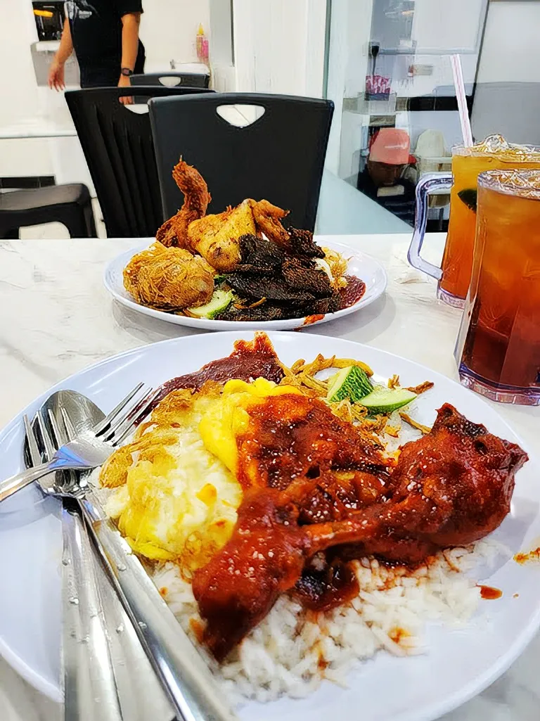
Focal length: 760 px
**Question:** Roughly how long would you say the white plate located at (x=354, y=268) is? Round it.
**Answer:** Approximately 0.20 metres.

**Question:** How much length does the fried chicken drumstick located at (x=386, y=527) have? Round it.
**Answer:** I'd guess 0.15 metres.

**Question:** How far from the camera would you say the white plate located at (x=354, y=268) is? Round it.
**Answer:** Approximately 0.61 metres.

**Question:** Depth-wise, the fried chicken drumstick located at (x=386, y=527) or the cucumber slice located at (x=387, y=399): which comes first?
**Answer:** The fried chicken drumstick is closer.

